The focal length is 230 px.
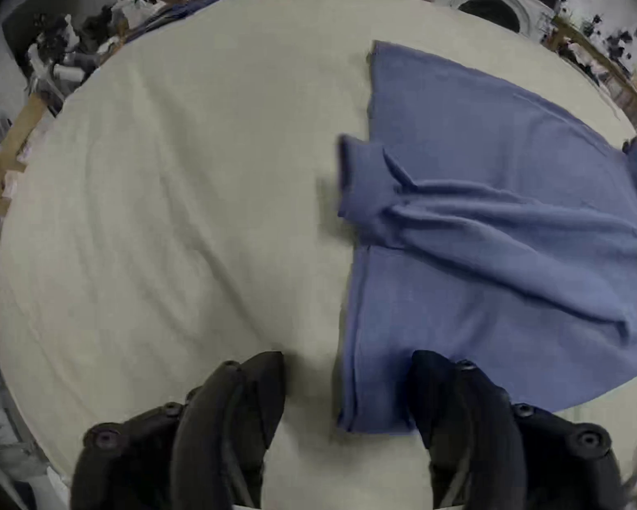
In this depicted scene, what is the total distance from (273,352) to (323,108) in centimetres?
16.2

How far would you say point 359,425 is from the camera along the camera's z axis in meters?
0.10

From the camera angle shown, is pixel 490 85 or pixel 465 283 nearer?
pixel 465 283

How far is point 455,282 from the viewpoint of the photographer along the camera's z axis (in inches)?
5.03

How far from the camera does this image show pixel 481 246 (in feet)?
0.36

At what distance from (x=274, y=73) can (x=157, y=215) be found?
0.524 feet

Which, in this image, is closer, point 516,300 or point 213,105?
point 516,300

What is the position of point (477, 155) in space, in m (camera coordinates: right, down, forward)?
(0.112, -0.072, 0.131)

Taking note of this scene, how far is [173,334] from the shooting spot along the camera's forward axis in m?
0.11

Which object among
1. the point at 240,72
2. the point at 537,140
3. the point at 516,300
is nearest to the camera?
the point at 516,300

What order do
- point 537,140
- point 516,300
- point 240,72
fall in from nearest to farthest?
point 516,300 < point 537,140 < point 240,72

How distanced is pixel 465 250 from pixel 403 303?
4.6cm

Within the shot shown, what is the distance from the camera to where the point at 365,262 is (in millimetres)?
116

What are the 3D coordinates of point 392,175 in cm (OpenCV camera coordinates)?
(4.2, -4.6, 12.5)

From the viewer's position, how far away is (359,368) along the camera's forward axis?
0.10 meters

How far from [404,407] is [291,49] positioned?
325 mm

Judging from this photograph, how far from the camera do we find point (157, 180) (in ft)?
0.46

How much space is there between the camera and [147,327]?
0.11m

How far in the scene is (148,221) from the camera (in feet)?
0.43

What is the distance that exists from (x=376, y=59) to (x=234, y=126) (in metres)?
0.14

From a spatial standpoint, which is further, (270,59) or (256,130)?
(270,59)

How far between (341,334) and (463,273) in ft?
0.27

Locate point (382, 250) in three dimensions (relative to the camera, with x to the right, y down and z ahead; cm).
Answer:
(3.4, -0.2, 12.0)
